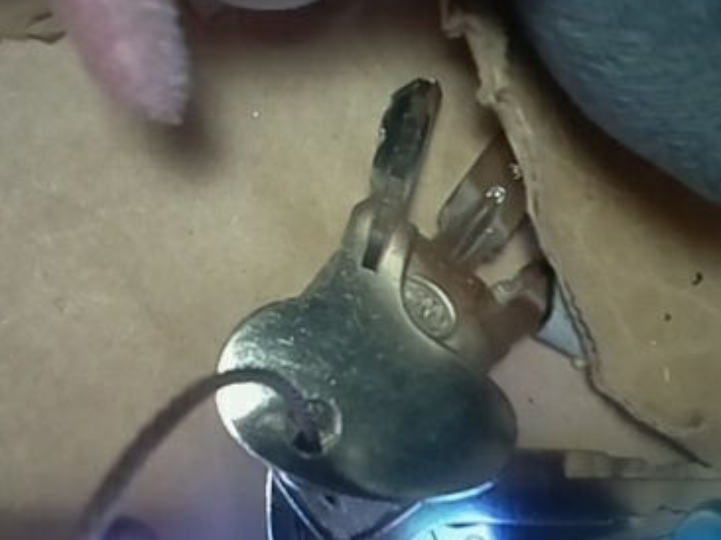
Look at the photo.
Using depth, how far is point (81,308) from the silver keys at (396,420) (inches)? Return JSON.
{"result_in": 1.4}

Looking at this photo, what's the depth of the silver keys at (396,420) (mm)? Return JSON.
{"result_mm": 72}

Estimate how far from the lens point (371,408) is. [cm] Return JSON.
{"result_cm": 7.1}

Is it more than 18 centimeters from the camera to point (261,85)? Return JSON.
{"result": false}

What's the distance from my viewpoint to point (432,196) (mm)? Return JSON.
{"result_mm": 82}

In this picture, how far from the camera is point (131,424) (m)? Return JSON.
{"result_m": 0.070}

